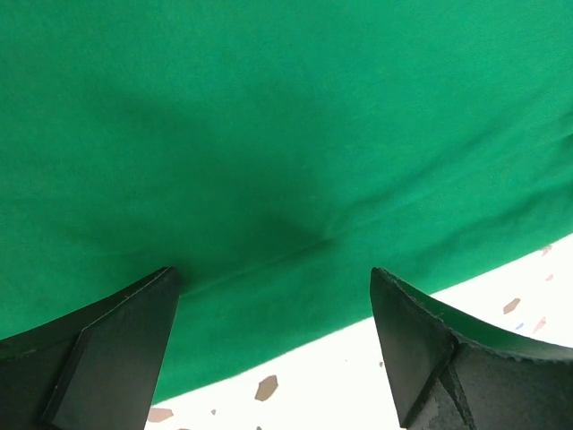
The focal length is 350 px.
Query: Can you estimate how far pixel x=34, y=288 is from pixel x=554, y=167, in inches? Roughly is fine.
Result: About 10 inches.
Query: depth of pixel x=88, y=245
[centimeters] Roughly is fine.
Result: About 14 centimeters.
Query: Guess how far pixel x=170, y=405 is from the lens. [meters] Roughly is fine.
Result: About 0.18 meters.
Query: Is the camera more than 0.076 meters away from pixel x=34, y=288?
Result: Yep.
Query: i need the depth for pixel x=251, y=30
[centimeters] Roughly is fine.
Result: About 12 centimeters.
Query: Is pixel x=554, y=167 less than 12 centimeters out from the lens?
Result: Nope.
